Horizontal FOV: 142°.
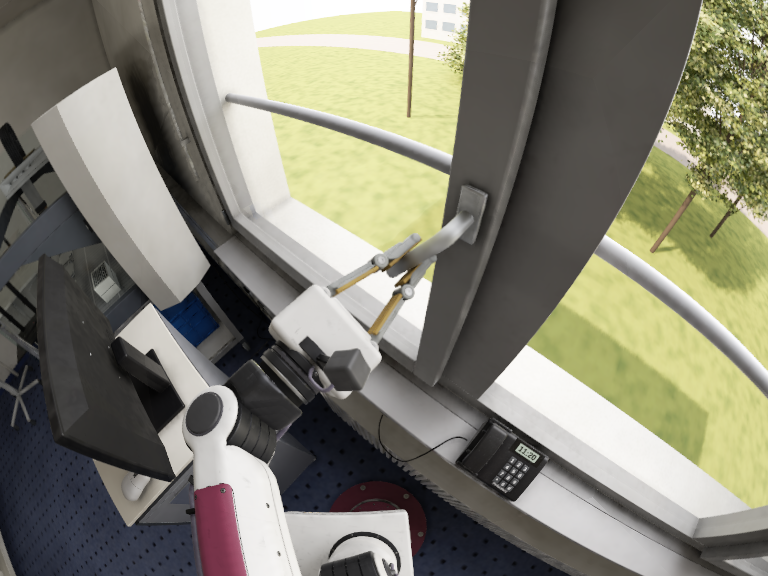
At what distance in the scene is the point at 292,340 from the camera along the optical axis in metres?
0.259

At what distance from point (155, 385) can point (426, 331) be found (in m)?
0.642

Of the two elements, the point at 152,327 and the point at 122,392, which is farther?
the point at 152,327

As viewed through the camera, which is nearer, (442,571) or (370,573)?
(370,573)

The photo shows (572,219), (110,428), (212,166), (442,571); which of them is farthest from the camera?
(442,571)

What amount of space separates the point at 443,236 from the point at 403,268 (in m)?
0.082

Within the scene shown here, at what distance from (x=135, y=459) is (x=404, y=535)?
58.1 centimetres

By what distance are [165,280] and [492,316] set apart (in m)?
1.036

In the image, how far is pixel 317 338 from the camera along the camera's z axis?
0.881ft

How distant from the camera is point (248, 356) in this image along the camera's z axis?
176.2 cm

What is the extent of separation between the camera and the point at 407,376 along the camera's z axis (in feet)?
2.620

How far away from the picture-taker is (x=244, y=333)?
185.7 cm

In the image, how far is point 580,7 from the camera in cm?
13.2

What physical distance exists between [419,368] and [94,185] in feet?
3.264

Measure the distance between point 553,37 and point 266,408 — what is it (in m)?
0.400

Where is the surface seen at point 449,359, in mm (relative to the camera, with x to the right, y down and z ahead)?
(145, 158, 660)

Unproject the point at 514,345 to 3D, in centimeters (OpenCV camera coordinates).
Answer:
(21.4, 9.4, 47.1)

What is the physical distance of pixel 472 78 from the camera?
0.211 meters

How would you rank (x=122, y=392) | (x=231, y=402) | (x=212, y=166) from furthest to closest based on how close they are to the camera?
(x=212, y=166)
(x=122, y=392)
(x=231, y=402)

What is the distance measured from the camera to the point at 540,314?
15.29 inches

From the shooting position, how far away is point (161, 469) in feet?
1.331

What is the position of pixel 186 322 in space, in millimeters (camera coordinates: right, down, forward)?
(-1073, 187, 1439)

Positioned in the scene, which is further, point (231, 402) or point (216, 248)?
point (216, 248)
